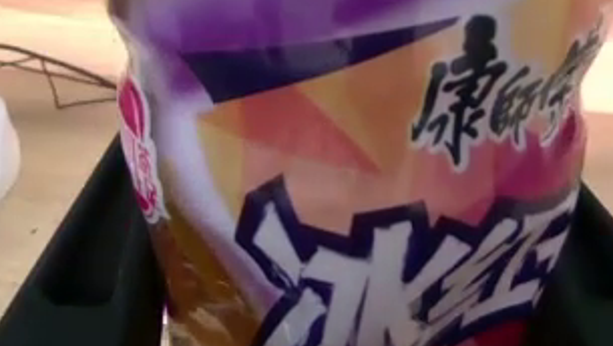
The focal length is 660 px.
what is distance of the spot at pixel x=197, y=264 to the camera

Approximately 81 mm.

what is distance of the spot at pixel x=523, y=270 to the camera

Approximately 82 mm.

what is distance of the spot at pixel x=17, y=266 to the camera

Approximately 427 mm.

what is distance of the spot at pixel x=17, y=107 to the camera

Approximately 653 mm.

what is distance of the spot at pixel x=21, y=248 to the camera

Approximately 444 mm.

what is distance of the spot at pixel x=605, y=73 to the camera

Approximately 619 mm.

